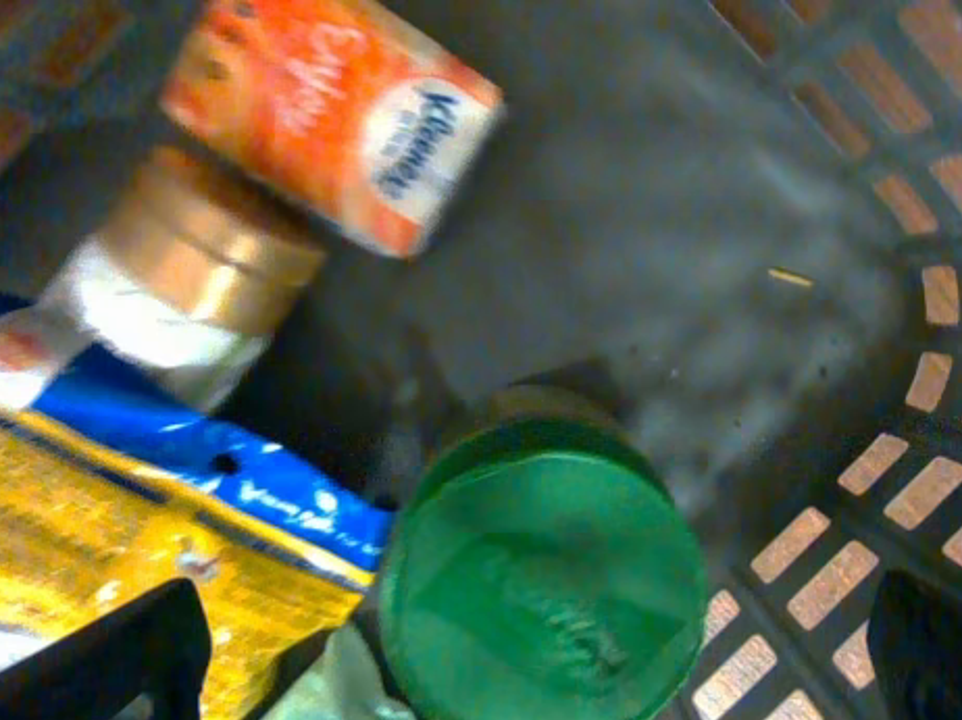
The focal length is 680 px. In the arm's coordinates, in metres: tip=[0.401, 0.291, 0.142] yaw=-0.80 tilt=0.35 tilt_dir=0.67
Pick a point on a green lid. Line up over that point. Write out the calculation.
Green lid: pixel (544, 592)
Going straight down, the gripper lands at: (531, 525)
Gap right in the picture ≈ 0.004 m
Gap up in the picture ≈ -0.013 m
Picture right, in the arm's axes = (cos(yaw), sin(yaw)) = (cos(-0.80), sin(-0.80)) = (0.697, -0.717)
Picture up, in the arm's axes = (-sin(yaw), cos(yaw)) = (0.717, 0.697)
Move = gap right * picture right + gap up * picture up = 0.004 * (0.697, -0.717) + (-0.013) * (0.717, 0.697) = (-0.007, -0.012) m
Goal = tip + move = (0.401, 0.291) + (-0.007, -0.012) = (0.394, 0.279) m
Length of the move = sqrt((-0.007)^2 + (-0.012)^2) = 0.014 m
Lined up already (within 0.02 m)? 0.014 < 0.02, so yes
